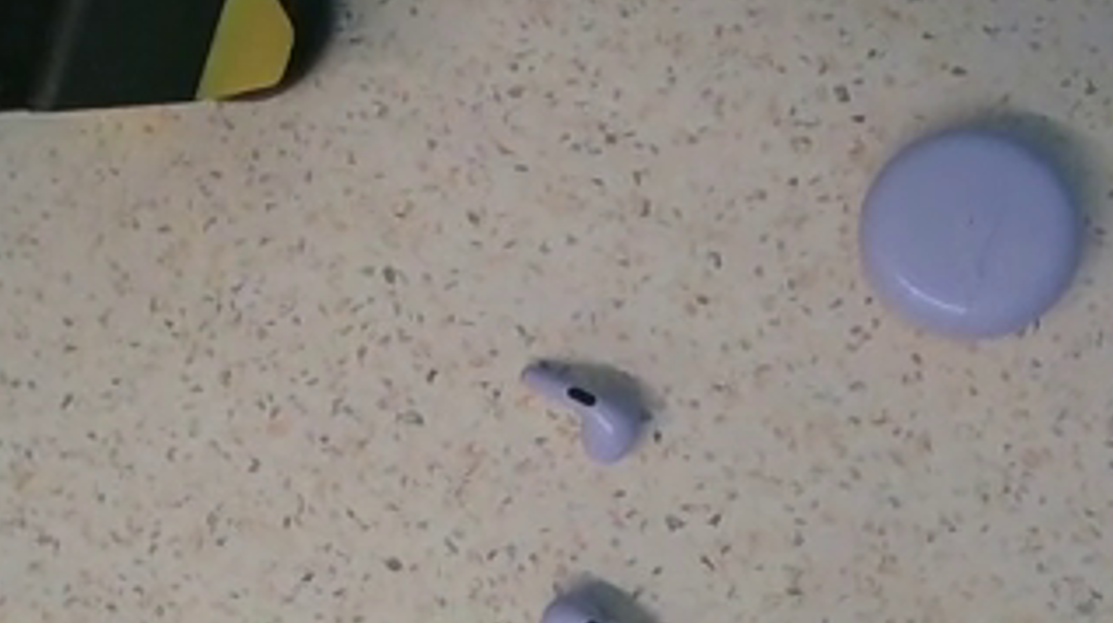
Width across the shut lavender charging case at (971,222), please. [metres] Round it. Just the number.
0.05
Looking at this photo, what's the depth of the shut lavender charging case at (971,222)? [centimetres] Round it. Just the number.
31
